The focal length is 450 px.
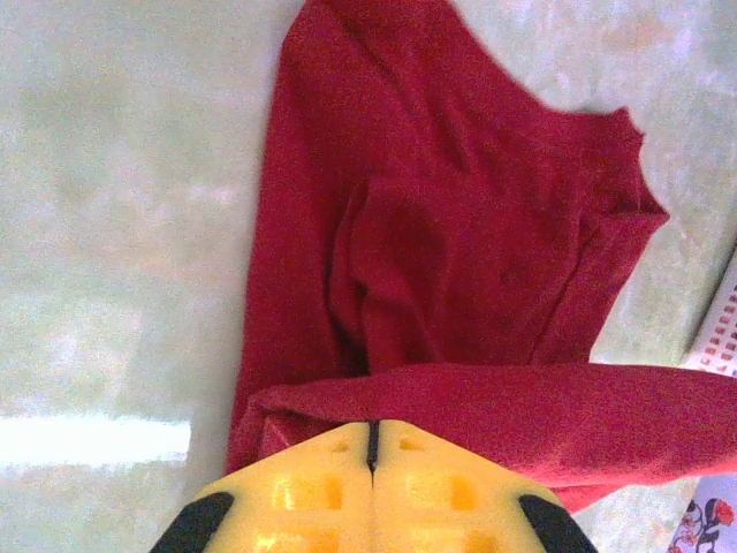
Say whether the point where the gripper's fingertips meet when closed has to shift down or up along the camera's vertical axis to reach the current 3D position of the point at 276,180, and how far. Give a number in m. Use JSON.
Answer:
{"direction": "up", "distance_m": 0.066}

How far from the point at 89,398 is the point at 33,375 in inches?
0.76

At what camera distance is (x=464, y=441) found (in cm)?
15.1

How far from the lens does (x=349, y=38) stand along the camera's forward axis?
0.17m

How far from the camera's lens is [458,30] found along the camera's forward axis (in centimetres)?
19.3

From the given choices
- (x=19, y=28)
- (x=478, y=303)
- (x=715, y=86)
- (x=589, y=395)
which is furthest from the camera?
(x=715, y=86)

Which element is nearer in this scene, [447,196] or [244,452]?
[244,452]

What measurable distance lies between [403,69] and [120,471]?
0.638 ft

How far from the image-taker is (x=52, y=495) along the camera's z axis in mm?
162

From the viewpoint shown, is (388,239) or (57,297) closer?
(57,297)

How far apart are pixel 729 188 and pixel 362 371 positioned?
38.4 centimetres

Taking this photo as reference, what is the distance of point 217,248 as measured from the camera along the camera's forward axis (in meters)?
0.17

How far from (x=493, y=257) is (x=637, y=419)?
0.336ft

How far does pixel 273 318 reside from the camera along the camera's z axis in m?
0.18

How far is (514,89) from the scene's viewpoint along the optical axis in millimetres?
222

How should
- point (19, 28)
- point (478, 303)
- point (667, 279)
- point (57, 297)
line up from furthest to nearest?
point (667, 279) > point (478, 303) > point (57, 297) > point (19, 28)

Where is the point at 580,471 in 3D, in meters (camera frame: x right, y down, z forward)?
(0.080, 0.073, 0.168)

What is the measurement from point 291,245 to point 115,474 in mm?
111

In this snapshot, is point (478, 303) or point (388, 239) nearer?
point (388, 239)

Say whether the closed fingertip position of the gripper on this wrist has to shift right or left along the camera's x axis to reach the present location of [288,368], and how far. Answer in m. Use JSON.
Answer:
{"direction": "left", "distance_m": 0.035}

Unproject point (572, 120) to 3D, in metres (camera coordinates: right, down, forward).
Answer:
(0.114, -0.087, 0.251)

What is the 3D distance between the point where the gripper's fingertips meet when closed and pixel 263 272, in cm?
9.8

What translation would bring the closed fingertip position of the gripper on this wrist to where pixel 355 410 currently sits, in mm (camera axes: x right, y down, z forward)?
(-6, 16, 59)

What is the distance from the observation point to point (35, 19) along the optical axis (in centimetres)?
12.4

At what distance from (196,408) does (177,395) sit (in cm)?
1.0

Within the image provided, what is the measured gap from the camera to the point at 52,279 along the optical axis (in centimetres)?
14.3

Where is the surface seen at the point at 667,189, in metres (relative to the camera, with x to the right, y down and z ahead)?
(0.223, -0.065, 0.335)
